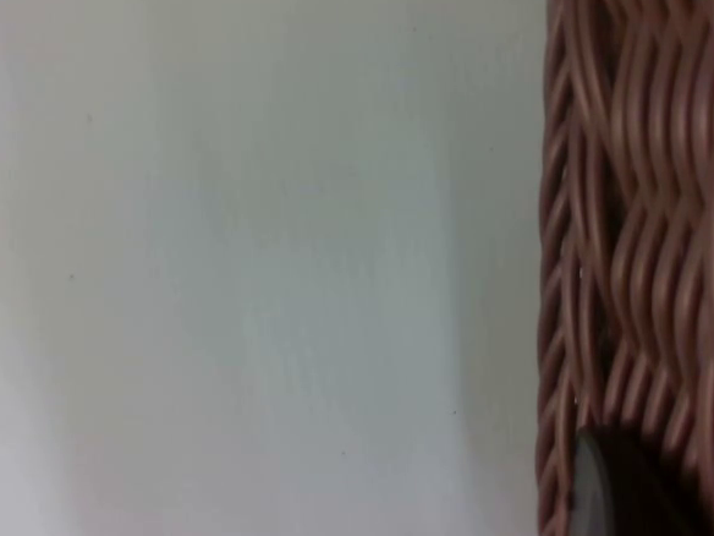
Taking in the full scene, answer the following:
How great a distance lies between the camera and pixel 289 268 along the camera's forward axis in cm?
21.3

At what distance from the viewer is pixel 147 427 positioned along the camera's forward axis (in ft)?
0.674

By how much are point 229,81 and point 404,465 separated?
0.419 feet

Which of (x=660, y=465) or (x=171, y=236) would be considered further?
(x=171, y=236)

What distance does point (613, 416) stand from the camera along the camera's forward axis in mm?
140

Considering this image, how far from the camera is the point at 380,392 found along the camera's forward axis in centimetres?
23.0

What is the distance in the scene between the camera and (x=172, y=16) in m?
0.194

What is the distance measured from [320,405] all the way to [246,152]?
0.077 metres

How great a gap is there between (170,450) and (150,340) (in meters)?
0.032

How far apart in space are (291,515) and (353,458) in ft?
0.081

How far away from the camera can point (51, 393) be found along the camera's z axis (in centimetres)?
19.5

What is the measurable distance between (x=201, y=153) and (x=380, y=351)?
7.9 centimetres

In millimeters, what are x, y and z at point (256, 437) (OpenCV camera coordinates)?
(-29, 49, 217)

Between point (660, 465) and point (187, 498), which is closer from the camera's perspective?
point (660, 465)

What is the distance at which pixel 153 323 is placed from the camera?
0.664ft

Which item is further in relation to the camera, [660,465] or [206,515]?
[206,515]

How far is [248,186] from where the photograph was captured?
0.206 metres

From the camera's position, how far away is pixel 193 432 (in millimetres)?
210

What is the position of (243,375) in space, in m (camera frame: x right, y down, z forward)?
(-0.032, 0.030, 0.213)

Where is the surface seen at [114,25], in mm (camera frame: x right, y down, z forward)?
(-60, -60, 189)

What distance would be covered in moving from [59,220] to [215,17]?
0.066m
